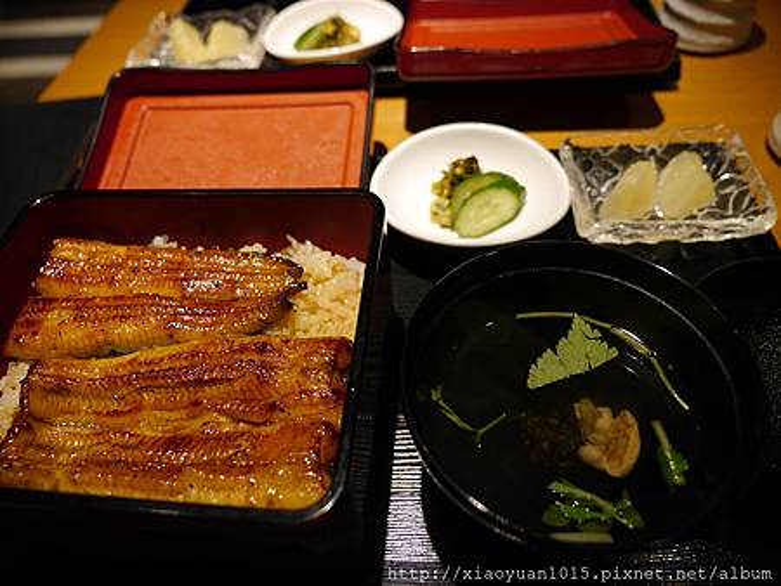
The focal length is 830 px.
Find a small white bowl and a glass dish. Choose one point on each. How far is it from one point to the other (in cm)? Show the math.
Small white bowl: at (492, 156), depth ~ 41.4 cm
Glass dish: at (662, 146), depth ~ 40.2 cm
Gap in the image plane ~ 8.0 cm
Depth gap = 41.4 - 40.2 = 1.2 cm
Straight-line distance = sqrt(gap in the image plane**2 + depth gap**2) = sqrt(8.0**2 + 1.2**2) = 8.1 cm
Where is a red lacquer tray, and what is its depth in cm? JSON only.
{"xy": [233, 129], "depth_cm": 43.3}
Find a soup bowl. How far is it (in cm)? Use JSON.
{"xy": [535, 390], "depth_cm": 30.7}
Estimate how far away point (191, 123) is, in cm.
44.0
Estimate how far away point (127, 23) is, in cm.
57.1
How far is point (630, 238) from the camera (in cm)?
36.3
